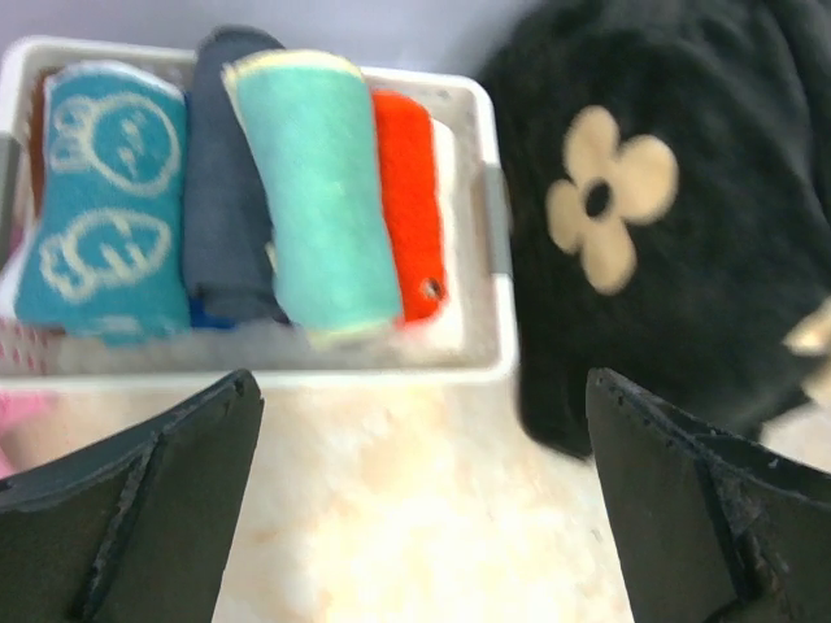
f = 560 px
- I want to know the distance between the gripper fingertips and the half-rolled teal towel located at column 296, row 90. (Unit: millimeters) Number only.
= 170
